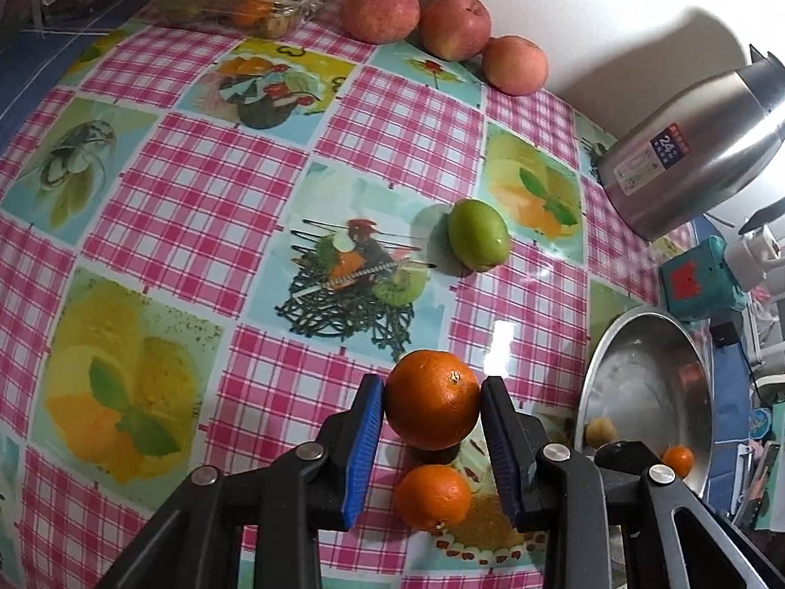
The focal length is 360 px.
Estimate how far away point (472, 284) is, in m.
0.244
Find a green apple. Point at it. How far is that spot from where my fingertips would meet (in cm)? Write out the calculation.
Where the fingertips would meet: at (427, 383), depth: about 13.1 cm
Green apple: at (479, 234), depth: about 22.0 cm
Forward = object depth - fingertip depth = 22.0 - 13.1 = 8.9 cm
Right of the fingertips: about 3.2 cm
Down from the fingertips: about -7.0 cm
Straight-line distance = sqrt(forward^2 + right^2 + down^2) = sqrt(8.9^2 + 3.2^2 + (-7.0)^2) = 11.8 cm
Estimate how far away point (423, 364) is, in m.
0.117
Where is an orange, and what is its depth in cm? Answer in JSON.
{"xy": [432, 407], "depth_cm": 11.0}
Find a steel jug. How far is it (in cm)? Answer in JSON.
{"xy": [707, 145], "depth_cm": 24.4}
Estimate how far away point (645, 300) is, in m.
0.324
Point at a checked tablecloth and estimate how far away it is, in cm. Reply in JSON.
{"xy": [201, 206], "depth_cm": 18.5}
